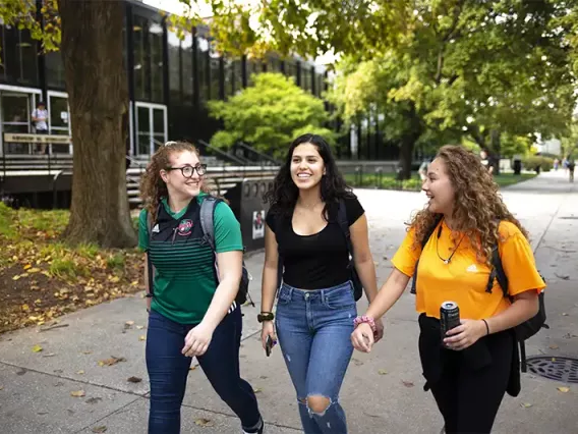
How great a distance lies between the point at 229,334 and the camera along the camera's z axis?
10.5ft

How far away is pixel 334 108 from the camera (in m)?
48.2

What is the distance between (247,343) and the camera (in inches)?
230

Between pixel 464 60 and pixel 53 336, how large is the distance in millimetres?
21140

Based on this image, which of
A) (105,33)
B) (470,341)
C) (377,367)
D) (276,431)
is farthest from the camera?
(105,33)

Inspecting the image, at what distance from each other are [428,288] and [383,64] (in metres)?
27.0

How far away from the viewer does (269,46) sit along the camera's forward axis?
14742 mm

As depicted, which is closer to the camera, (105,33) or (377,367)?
(377,367)

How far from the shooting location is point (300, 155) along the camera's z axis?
3279mm

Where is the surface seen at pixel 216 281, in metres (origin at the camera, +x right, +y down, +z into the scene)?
(-0.37, 0.33, 3.15)

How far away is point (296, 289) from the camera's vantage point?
321cm

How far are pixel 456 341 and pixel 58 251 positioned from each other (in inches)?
287

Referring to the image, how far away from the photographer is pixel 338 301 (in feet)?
10.3

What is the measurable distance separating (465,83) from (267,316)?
2404 centimetres

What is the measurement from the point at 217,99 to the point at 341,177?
3144 centimetres

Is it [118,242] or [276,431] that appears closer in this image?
[276,431]

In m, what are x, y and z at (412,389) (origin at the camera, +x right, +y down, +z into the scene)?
(0.91, 1.28, 4.63)

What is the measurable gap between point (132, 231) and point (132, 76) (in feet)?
67.7

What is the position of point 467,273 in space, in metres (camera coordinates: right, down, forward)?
(0.73, 0.23, 2.57)

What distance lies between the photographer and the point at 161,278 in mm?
3203

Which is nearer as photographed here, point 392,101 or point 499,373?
point 499,373

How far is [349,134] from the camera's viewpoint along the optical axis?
49.6 m

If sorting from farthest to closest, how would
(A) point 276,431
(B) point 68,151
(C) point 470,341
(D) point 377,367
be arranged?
(B) point 68,151 > (D) point 377,367 > (A) point 276,431 > (C) point 470,341
